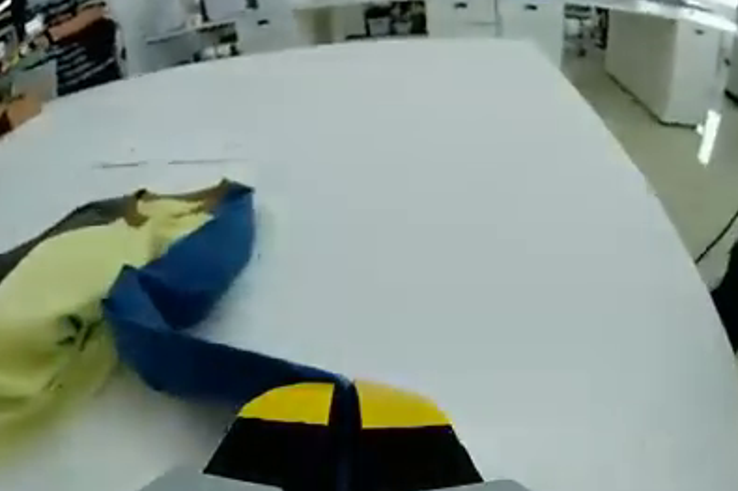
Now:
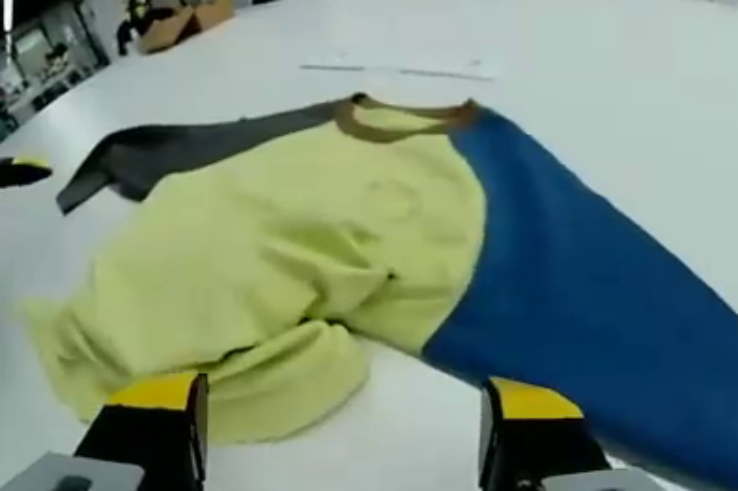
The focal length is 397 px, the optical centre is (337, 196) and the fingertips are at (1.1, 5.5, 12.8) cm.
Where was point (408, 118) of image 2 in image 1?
[175, 205]
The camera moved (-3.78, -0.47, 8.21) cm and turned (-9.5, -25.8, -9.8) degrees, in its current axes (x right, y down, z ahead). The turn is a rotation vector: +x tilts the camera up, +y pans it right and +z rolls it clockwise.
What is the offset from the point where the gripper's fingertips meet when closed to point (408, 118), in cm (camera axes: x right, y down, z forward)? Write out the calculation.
In image 1: (175, 205)
Lens distortion: too large to triangulate
Depth by eye ≈ 32.0 cm
Right of the camera ≈ 5.8 cm
Down from the camera ≈ -6.5 cm
From the fingertips = (right, down, depth) - fingertips = (5.8, -6.5, 32.0) - (1.1, 5.5, 12.8) = (4.7, -12.0, 19.2) cm
Between the fingers? no
